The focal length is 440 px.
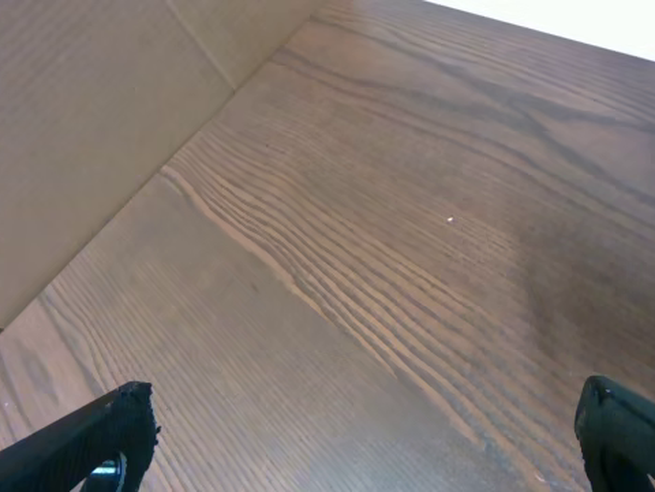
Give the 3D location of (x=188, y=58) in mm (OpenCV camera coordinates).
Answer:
(-155, -211, 508)

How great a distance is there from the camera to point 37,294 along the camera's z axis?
0.515m

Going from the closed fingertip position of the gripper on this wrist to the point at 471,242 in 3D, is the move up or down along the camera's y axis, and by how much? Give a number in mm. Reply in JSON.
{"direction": "up", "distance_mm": 37}

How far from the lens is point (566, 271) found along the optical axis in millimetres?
320

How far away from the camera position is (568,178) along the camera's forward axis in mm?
352

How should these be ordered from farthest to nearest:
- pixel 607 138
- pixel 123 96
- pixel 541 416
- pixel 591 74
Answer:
1. pixel 123 96
2. pixel 591 74
3. pixel 607 138
4. pixel 541 416

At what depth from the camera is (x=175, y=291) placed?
1.454 ft

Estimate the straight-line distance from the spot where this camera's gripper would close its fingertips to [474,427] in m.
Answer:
0.240

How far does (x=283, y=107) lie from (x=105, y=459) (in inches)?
18.66

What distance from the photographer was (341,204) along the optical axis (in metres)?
0.420

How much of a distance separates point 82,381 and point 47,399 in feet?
0.134

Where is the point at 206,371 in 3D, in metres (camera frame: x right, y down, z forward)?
(-0.104, 0.108, 0.390)

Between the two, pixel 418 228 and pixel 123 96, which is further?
pixel 123 96

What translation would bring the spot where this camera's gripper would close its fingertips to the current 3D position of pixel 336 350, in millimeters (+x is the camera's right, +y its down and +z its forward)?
(2, 50, 261)

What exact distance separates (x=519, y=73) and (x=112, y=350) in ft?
1.565

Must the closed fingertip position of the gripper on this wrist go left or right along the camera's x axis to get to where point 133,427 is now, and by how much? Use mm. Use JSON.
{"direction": "left", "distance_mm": 44}

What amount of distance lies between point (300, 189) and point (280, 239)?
58 millimetres

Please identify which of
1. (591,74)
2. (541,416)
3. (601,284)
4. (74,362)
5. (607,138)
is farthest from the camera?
(74,362)

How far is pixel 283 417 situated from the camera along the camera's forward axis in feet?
1.139

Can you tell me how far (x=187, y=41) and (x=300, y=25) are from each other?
0.155 m

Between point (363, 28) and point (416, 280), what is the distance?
33.8cm

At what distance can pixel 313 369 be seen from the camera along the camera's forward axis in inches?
14.01

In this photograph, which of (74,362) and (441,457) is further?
(74,362)

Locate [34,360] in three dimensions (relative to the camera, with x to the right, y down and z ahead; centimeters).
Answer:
(-29.9, 11.7, 46.9)

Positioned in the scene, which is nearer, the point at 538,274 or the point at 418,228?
the point at 538,274

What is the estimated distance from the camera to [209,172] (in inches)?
19.85

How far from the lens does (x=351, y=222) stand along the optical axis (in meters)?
0.408
